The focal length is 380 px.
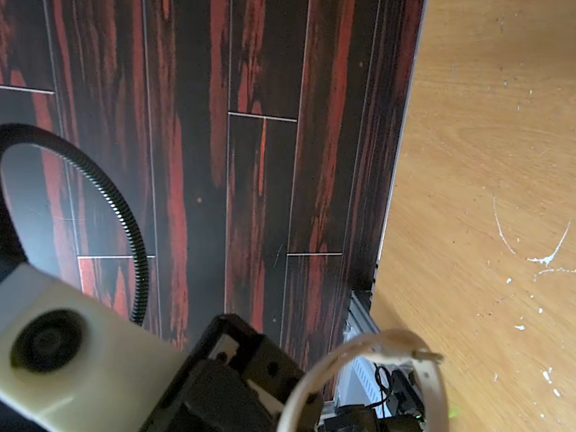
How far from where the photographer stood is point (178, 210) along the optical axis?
0.65 meters

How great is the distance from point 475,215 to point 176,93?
44.6 cm

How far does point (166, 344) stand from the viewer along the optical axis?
15.4 cm

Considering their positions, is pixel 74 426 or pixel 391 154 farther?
pixel 391 154

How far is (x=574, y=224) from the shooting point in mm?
300

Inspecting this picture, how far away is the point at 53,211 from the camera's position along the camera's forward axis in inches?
24.40

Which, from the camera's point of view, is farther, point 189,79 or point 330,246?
point 330,246

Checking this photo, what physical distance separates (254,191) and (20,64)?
1.121 ft

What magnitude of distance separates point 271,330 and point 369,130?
41.0cm

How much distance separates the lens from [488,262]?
0.40 metres

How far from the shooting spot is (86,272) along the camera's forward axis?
660 mm

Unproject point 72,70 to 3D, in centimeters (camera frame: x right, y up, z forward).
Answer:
(-28.3, 17.8, 56.4)

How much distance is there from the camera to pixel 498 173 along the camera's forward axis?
0.39 m

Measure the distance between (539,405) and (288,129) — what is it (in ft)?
1.62

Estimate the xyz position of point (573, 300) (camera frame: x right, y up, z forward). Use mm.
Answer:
(247, -68, 296)

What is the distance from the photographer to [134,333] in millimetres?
144

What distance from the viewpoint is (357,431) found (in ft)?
1.45

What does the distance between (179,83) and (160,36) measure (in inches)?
2.26

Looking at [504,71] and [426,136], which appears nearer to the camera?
[504,71]

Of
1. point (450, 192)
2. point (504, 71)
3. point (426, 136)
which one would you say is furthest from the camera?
point (426, 136)

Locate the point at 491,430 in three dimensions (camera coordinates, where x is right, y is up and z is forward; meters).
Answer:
(0.227, -0.222, 0.380)

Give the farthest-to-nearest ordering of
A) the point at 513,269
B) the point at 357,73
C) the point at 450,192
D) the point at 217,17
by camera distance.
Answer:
1. the point at 357,73
2. the point at 217,17
3. the point at 450,192
4. the point at 513,269
